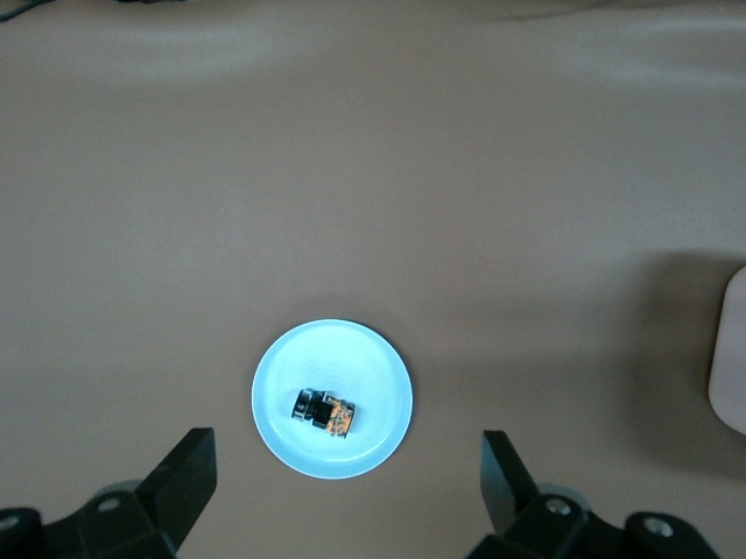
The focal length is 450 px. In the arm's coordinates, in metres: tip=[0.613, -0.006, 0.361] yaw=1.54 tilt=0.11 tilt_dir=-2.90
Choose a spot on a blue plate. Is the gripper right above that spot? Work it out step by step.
Blue plate: at (373, 373)
Going straight down, the gripper lands at: (377, 343)
Offset right in the image: about -0.006 m
Offset up in the image: about -0.037 m
Image right, in the arm's axes = (cos(yaw), sin(yaw)) = (cos(1.54), sin(1.54)) = (0.031, 1.000)
Image up, in the arm's axes = (-sin(yaw), cos(yaw)) = (-1.000, 0.031)
Move = offset right * image right + offset up * image up = -0.006 * (0.031, 1.000) + (-0.037) * (-1.000, 0.031) = (0.037, -0.007) m
Goal = tip + move = (0.613, -0.006) + (0.037, -0.007) = (0.650, -0.013) m
Length of the move = sqrt(0.037^2 + (-0.007)^2) = 0.038 m
Lined up (within 0.02 m)? 0.038 >= 0.02, so no
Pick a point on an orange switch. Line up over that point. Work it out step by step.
Orange switch: at (324, 412)
Going straight down, the gripper lands at: (377, 343)
Offset right in the image: about -0.061 m
Offset up in the image: about -0.077 m
Image right, in the arm's axes = (cos(yaw), sin(yaw)) = (cos(1.54), sin(1.54)) = (0.031, 1.000)
Image up, in the arm's axes = (-sin(yaw), cos(yaw)) = (-1.000, 0.031)
Move = offset right * image right + offset up * image up = -0.061 * (0.031, 1.000) + (-0.077) * (-1.000, 0.031) = (0.075, -0.063) m
Goal = tip + move = (0.613, -0.006) + (0.075, -0.063) = (0.688, -0.069) m
Length of the move = sqrt(0.075^2 + (-0.063)^2) = 0.098 m
Lined up before moving (within 0.02 m)? 0.098 >= 0.02, so no
